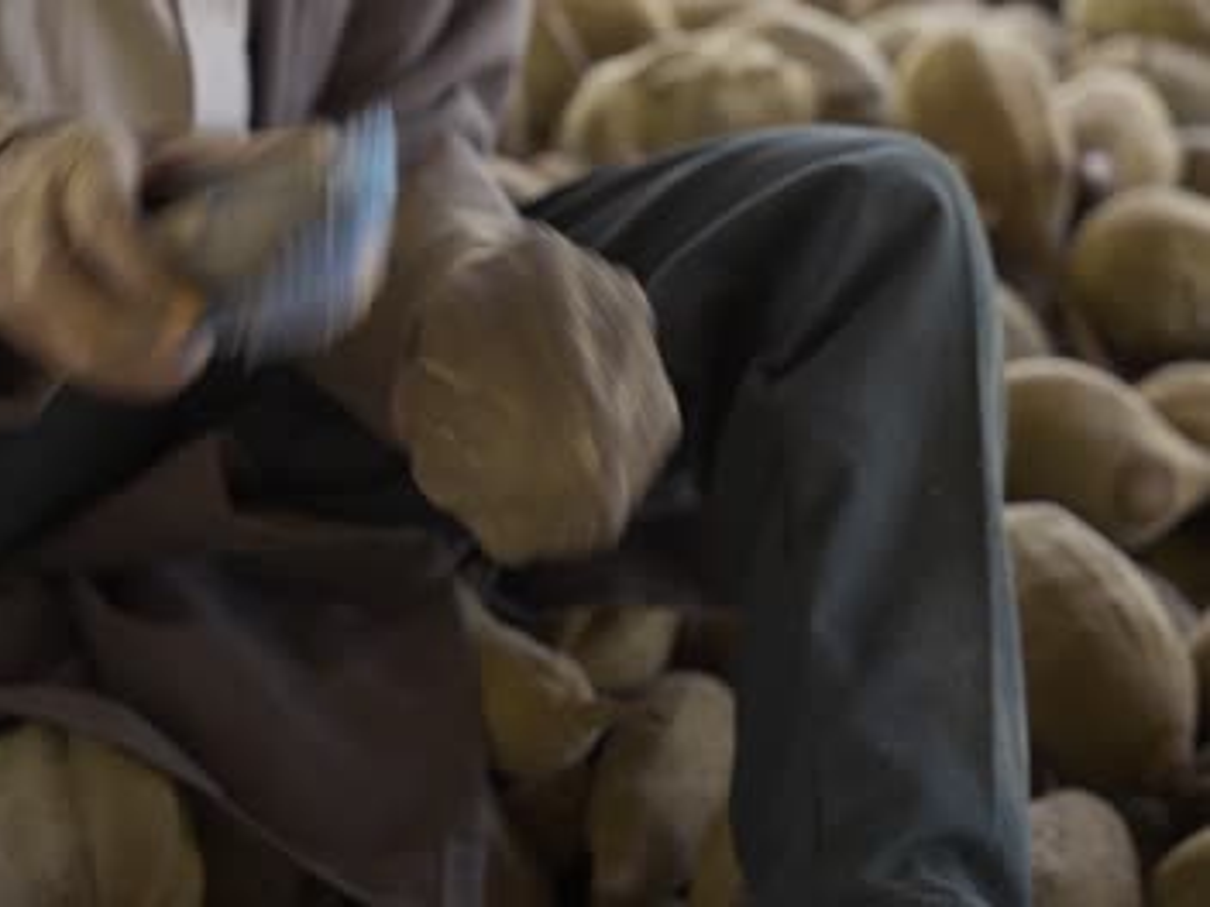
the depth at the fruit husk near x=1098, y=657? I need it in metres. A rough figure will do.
1.7 metres.
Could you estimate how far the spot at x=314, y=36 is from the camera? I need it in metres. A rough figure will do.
1.7 metres.
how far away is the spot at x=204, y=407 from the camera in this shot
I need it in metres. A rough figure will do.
1.6 metres.
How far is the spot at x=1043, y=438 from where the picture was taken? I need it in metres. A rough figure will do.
1.8 metres.
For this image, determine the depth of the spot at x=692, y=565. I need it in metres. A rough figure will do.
1.6 metres.
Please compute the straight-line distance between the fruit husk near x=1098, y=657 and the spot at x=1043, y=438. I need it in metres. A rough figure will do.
0.2 metres.
